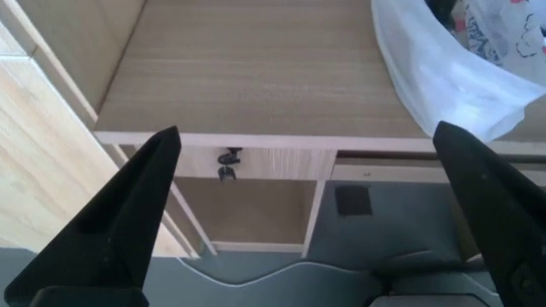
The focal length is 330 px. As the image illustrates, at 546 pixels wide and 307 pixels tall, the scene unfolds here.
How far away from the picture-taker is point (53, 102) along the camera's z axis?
39.0cm

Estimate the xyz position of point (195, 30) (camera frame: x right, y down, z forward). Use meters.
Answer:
(-0.124, -0.196, 0.529)

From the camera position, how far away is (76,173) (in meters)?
0.54

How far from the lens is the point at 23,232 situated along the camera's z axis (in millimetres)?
836

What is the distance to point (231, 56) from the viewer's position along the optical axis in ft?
1.62

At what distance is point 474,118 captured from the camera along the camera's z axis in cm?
35.0

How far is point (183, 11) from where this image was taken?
1.828 feet

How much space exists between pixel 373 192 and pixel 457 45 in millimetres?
890

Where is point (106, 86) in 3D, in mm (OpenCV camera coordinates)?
(-231, -93, 462)

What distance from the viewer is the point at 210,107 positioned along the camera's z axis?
0.44 metres

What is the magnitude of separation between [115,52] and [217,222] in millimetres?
611

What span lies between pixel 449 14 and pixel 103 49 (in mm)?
444

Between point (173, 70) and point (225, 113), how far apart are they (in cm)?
11.5

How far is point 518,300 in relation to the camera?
0.279 feet

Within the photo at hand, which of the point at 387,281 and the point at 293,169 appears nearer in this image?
the point at 293,169

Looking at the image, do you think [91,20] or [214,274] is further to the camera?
[214,274]

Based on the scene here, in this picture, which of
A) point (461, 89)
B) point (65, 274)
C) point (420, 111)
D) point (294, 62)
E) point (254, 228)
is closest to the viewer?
point (65, 274)

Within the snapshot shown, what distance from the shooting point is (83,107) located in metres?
0.42

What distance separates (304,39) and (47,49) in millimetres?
341

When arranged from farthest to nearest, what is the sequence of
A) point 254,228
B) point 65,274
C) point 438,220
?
point 438,220 > point 254,228 > point 65,274

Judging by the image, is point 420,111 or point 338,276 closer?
point 420,111

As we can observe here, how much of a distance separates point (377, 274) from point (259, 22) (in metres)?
0.83

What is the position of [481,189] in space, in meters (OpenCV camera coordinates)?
(0.063, 0.011, 0.101)
